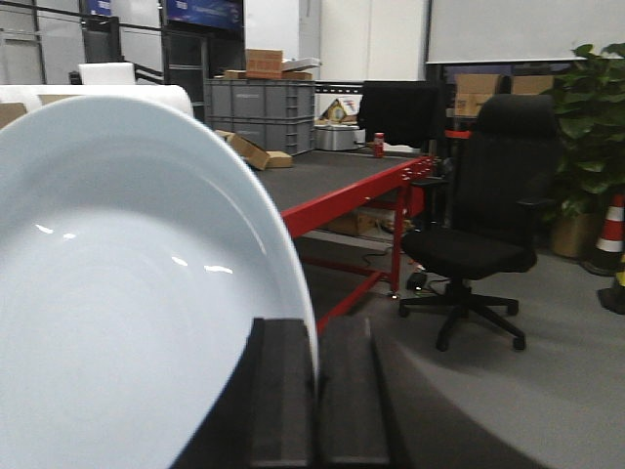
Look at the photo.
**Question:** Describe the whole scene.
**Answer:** A shiny white dish-like object is held up close to the camera on the left, with dark gripper fingers at the bottom. Behind it is an indoor workspace with a red-framed table, a black office chair, gray bins and cardboard boxes. A leafy green plant and part of a traffic cone are on the right.

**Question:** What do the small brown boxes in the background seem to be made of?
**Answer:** They seem to be made of cardboard.

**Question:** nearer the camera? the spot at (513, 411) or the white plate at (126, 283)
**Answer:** white plate at (126, 283)

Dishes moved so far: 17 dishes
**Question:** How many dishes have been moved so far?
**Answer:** 17 dishes

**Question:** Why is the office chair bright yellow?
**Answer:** It isn't yellow; the chair is black.

